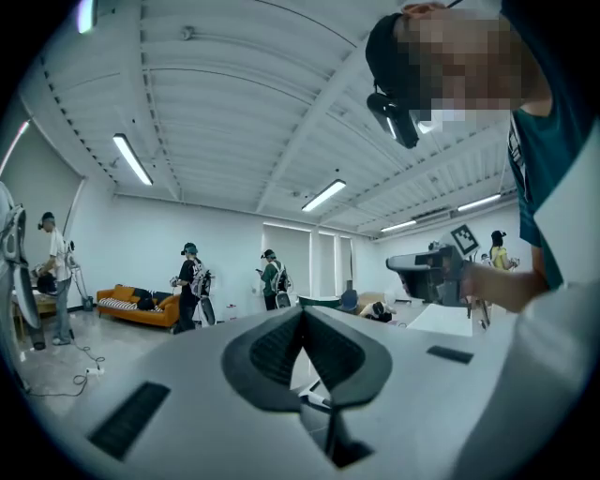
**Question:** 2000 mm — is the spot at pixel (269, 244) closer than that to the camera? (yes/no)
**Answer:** No.

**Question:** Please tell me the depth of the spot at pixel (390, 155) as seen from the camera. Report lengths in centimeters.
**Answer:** Looks like 166.4 cm.

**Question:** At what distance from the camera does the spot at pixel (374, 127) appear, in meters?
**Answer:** Maybe 1.283 m.

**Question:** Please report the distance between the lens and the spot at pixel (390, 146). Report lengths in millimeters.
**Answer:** About 1528 mm.

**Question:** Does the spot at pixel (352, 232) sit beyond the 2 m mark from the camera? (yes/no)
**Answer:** Yes.

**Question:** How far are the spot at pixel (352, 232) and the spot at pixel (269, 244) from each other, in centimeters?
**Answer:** Close to 277.8 cm.

